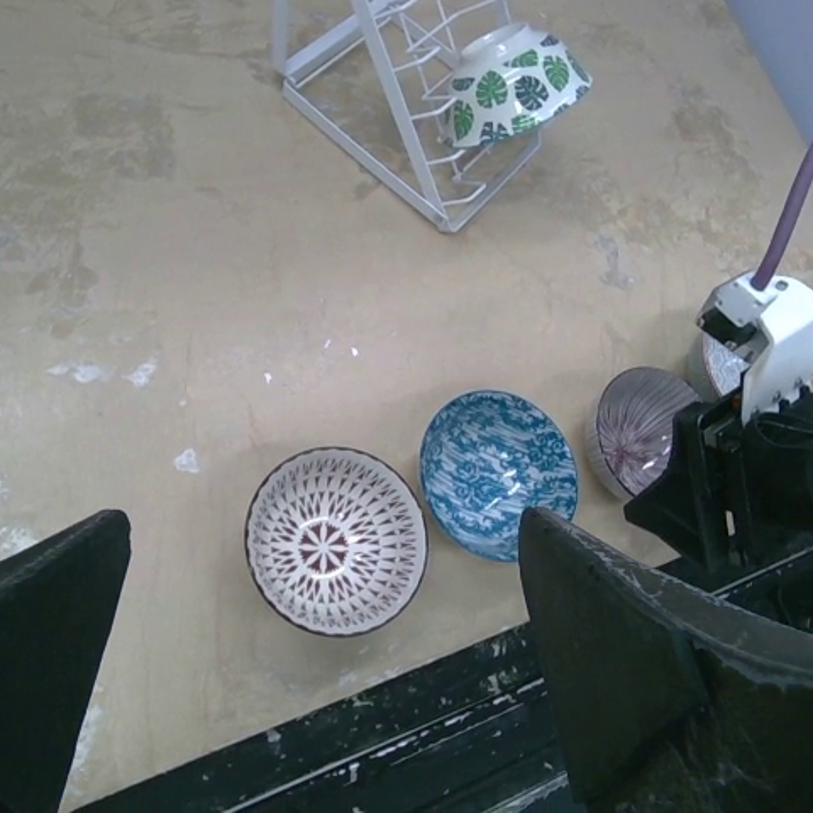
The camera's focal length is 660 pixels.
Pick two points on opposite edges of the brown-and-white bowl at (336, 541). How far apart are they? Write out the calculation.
Actual size ~ 11.4 cm
Edges: (336, 447), (336, 636)
Size in pixels = 636 - 447 = 189 px
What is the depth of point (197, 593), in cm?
42.4
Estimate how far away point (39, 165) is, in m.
0.486
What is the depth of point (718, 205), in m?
0.681
